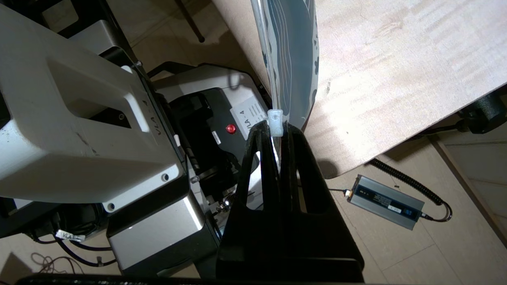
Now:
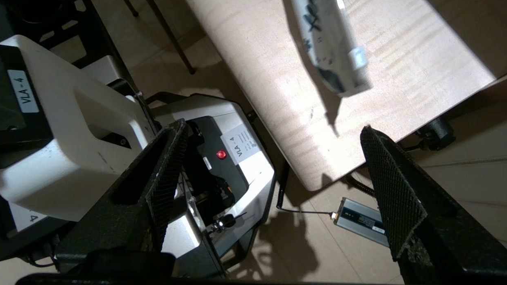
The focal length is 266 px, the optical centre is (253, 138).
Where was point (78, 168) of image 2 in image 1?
[47, 154]
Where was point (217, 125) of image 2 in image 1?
[227, 97]
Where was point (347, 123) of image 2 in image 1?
[372, 99]
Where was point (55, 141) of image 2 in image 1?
[13, 123]
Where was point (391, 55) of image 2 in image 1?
[434, 13]
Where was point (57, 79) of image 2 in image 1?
[24, 46]
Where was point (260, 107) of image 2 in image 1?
[266, 79]
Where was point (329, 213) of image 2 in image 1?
[343, 191]
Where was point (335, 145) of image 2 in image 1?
[355, 127]
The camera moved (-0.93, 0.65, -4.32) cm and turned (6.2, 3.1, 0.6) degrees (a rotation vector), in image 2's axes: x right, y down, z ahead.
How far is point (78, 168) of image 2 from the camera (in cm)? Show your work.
Same point in image 1: (47, 154)
Lens distortion: small
Corrected for the turn = (47, 154) rotated by (-6.2, -3.1, -0.6) degrees = (20, 187)
Shift in x = 20 − 78 = -58 px
Pixels from centre = 20 − 253 = -233 px
Depth = (focal length × move right − pixels from centre × move ahead) ÷ shift = (266 × (-0.93) − (-233) × (-4.32)) ÷ (-58) = (-247.38 − 1006.56) ÷ (-58) = -1253.94 ÷ (-58) = 21.6 cm
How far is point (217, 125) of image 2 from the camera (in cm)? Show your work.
Same point in image 1: (227, 97)
Lens distortion: small
Corrected for the turn = (227, 97) rotated by (-6.2, -3.1, -0.6) degrees = (212, 126)
Shift in x = 212 − 217 = -5 px, too small to triangulate
Depth ≈ 82.5 cm
